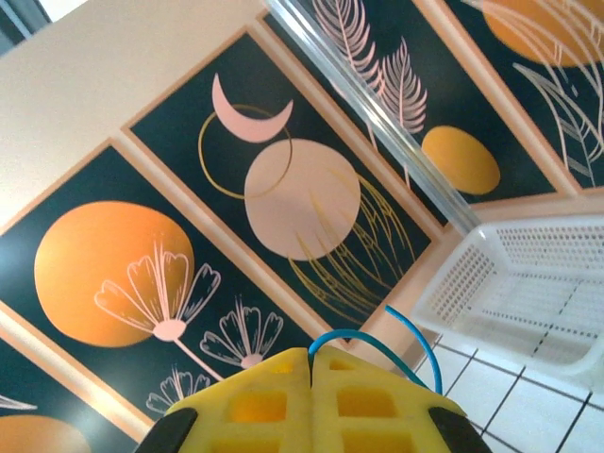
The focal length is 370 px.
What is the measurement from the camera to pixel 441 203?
0.867m

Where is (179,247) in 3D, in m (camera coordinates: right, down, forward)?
(-0.229, 0.032, 0.698)

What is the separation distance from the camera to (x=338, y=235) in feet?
2.628

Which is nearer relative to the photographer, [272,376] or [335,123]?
[272,376]

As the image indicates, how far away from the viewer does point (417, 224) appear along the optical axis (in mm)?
860

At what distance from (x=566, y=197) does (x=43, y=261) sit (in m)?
0.908

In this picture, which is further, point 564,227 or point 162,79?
point 162,79

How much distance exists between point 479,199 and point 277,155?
1.482 feet

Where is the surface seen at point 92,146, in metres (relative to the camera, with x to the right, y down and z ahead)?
(-0.370, -0.148, 0.653)

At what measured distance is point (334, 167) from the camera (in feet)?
2.632

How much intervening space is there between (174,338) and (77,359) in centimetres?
16.1

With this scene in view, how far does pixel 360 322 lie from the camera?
2.658 feet

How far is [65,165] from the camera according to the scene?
25.14 inches

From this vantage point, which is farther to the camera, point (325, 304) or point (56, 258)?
point (325, 304)

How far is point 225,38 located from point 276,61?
0.111 m

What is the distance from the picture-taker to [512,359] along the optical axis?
1.590 ft

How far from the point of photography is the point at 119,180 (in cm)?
66.7
